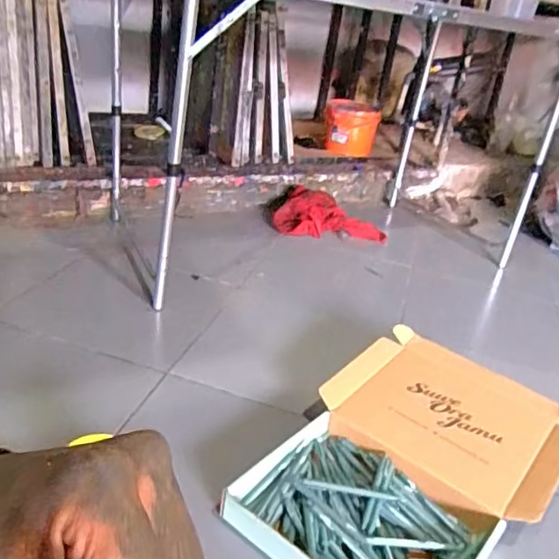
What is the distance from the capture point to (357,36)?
2344 mm

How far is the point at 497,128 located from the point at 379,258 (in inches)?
40.57

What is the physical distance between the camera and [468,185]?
221.1cm

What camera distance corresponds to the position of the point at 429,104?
2.407 metres

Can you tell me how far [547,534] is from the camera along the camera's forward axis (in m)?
0.832

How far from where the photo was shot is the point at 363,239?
172.2cm

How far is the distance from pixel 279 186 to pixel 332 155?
0.376 meters

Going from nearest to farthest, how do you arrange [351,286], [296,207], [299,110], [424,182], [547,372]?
[547,372]
[351,286]
[296,207]
[424,182]
[299,110]

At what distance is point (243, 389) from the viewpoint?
1.053m

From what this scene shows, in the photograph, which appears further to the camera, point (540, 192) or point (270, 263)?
point (540, 192)

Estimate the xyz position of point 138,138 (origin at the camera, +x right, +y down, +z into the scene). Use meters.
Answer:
(-0.501, -0.500, 2.022)

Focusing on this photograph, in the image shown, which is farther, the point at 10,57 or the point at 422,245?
the point at 422,245

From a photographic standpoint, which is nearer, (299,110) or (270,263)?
(270,263)

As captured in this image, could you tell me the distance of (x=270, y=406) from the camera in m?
1.027

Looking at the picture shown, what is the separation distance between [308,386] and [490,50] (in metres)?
1.909

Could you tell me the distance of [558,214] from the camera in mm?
1821

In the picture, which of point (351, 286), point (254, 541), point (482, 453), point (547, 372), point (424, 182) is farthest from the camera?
point (424, 182)

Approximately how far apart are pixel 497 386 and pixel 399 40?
1.661 meters

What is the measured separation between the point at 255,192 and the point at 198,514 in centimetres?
118.2

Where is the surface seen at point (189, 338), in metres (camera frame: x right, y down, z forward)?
(-0.190, 0.125, 1.200)

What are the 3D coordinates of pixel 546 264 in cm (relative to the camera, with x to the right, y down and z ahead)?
(82.8, -4.8, 178.9)

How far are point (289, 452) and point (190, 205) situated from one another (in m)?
1.023

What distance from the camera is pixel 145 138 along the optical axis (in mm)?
2028
